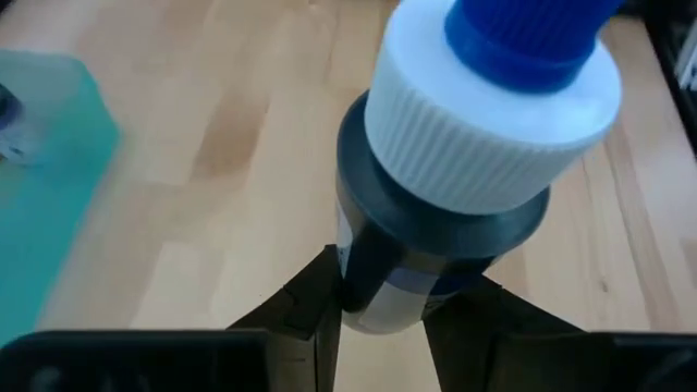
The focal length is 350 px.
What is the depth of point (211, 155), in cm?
30.7
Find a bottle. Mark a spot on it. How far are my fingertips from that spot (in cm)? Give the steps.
Where the fingertips would meet: pixel (384, 261), depth ≈ 11.0 cm
Bottle: pixel (487, 107), depth ≈ 3.8 cm
Ahead = object depth − fingertip depth = 3.8 − 11.0 = -7.2 cm
Right of the fingertips ≈ 0.4 cm
Down from the fingertips ≈ -2.9 cm
Straight-line distance = √(ahead² + right² + down²) = √((-7.2)² + 0.4² + (-2.9)²) = 7.8 cm
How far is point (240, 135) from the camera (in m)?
0.318
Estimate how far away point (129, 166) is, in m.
0.295
